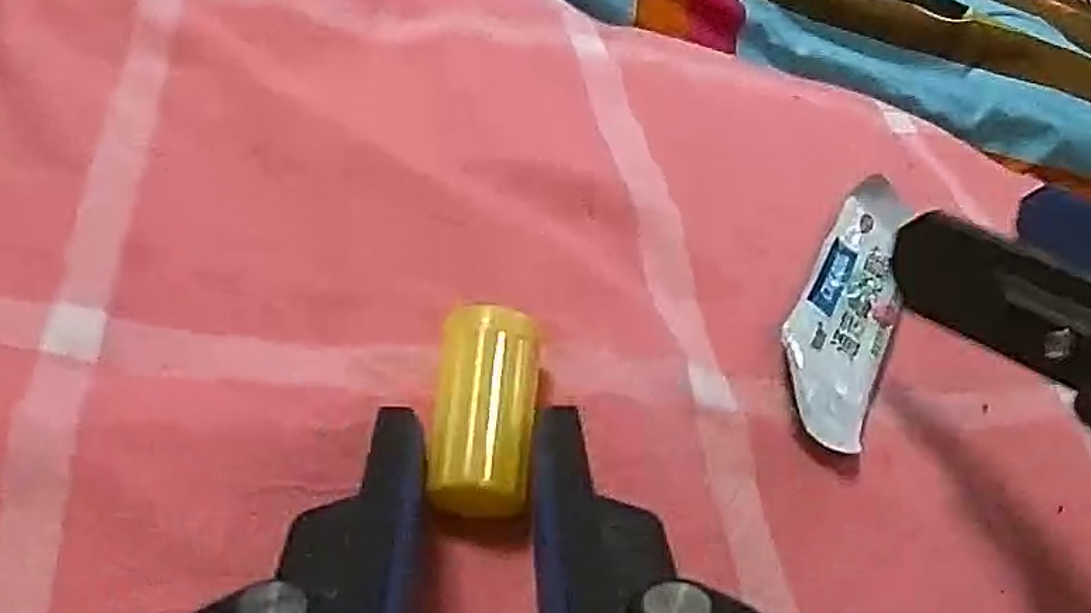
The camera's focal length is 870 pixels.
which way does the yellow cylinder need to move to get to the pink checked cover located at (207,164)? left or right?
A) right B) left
B
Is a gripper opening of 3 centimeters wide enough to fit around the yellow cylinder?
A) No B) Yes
B
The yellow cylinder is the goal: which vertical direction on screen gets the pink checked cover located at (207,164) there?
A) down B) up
A
